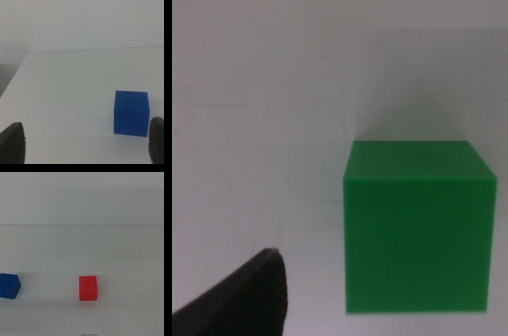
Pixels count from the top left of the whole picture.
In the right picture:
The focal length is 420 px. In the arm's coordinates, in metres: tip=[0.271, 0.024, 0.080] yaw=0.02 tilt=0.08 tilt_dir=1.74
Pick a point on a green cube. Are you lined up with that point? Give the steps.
Green cube: pixel (419, 224)
Spot straight below the gripper: (413, 247)
Offset right in the picture ≈ 0.001 m
Offset up in the picture ≈ 0.008 m
Picture right, in the arm's axes = (cos(yaw), sin(yaw)) = (cos(0.02), sin(0.02)) = (1.000, 0.020)
Picture up, in the arm's axes = (-sin(yaw), cos(yaw)) = (-0.020, 1.000)
Move = offset right × picture right + offset up × picture up = 0.001 × (1.000, 0.020) + 0.008 × (-0.020, 1.000) = (0.001, 0.008) m
Goal = tip + move = (0.271, 0.024) + (0.001, 0.008) = (0.272, 0.032) m
Length of the move = √(0.001² + 0.008²) = 0.008 m
Lined up (within 0.02 m)? 0.008 < 0.02, so yes
